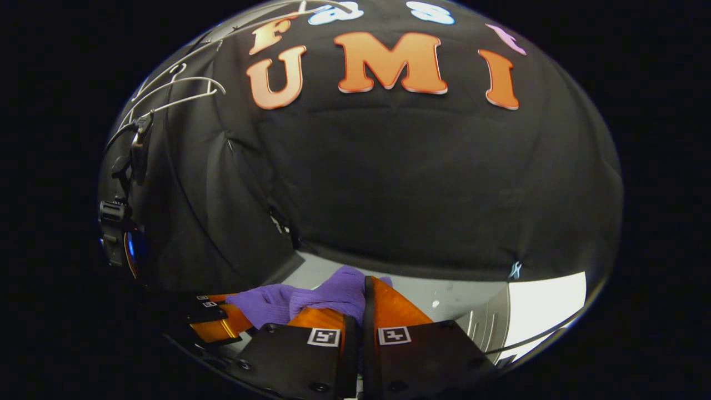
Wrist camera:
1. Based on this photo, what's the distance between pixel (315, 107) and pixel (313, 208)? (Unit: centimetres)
54.5 cm
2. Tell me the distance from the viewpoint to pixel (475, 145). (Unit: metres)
0.537 m
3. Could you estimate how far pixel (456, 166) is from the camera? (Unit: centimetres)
59.5 cm
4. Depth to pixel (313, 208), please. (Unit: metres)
0.885 m
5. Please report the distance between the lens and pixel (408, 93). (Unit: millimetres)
495 mm
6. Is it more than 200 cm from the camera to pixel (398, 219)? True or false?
false
